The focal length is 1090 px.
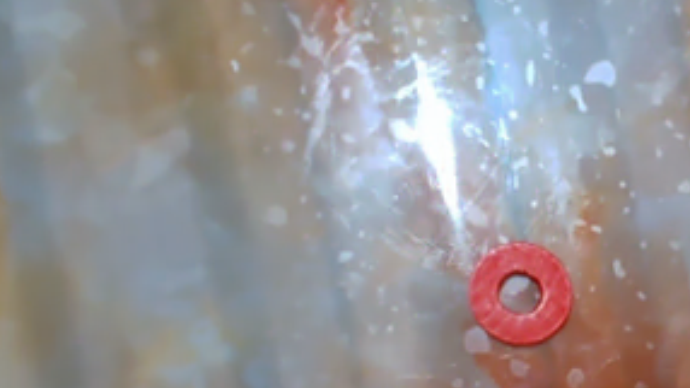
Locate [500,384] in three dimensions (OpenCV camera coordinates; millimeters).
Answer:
(36, 45, 254)

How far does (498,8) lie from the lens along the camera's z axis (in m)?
0.26

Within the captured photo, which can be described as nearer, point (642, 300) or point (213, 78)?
point (642, 300)

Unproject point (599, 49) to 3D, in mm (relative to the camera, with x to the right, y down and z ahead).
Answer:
(61, -35, 259)

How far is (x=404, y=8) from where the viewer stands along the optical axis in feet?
0.87

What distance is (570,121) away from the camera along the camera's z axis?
25.8 centimetres

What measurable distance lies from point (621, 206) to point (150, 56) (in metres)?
0.12

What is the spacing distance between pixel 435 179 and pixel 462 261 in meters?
0.02

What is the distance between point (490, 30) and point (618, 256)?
0.06 meters

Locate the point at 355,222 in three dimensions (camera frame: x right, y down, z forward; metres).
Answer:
(0.003, 0.007, 0.263)

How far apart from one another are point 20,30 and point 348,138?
0.268 feet

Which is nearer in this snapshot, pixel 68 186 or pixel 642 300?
pixel 642 300

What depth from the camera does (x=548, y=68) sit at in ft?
0.85

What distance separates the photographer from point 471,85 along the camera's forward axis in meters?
0.26

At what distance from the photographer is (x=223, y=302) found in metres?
0.27

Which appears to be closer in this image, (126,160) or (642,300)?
(642,300)

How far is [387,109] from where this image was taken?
26.5cm

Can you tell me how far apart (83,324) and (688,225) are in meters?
0.15

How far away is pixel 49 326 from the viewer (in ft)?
0.89

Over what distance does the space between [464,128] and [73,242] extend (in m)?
0.10

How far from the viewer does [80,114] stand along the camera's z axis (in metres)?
0.28
